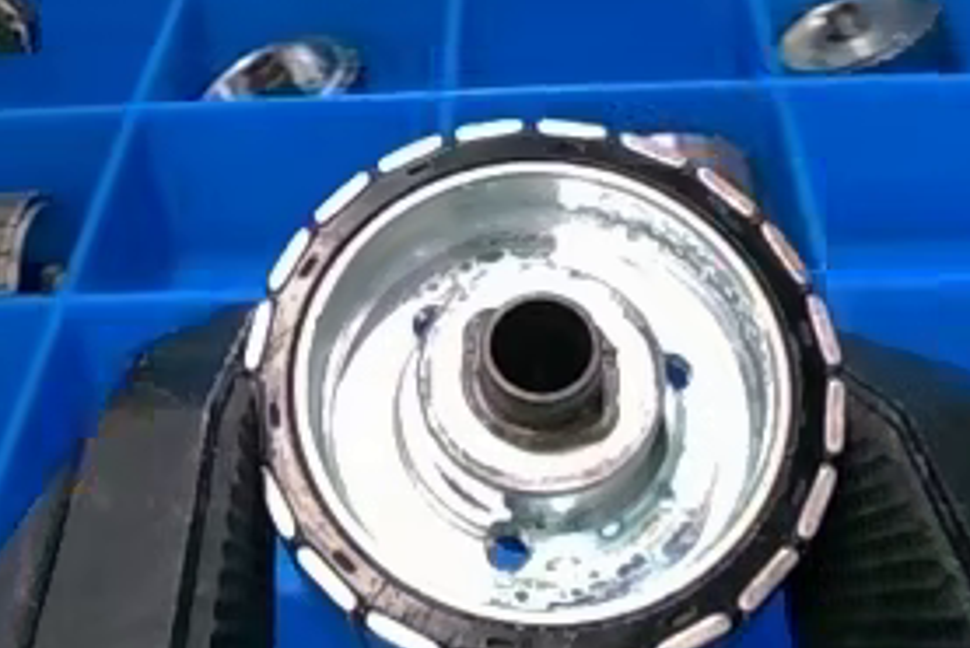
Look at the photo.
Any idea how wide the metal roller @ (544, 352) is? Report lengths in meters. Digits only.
0.037
